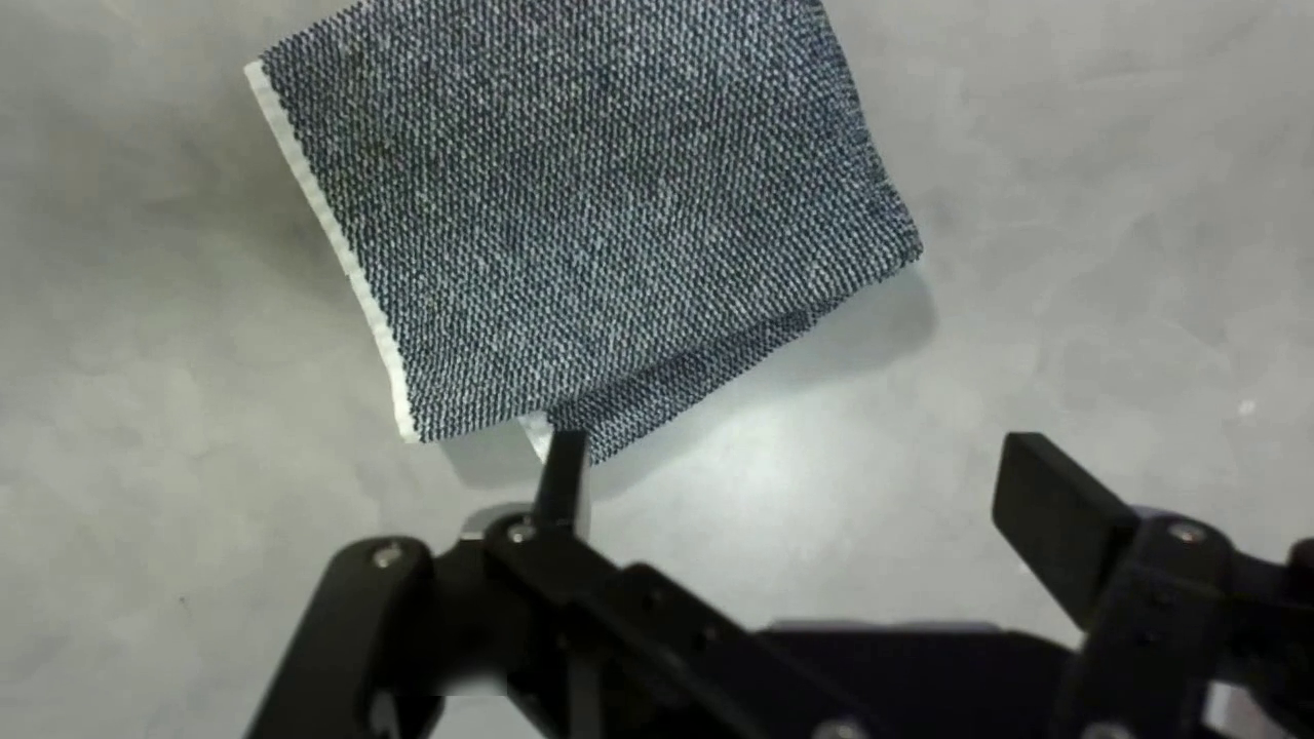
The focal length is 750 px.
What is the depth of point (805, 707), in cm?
7.3
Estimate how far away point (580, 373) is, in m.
0.31
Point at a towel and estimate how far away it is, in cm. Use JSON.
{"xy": [615, 206], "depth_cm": 29.6}
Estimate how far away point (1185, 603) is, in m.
0.09
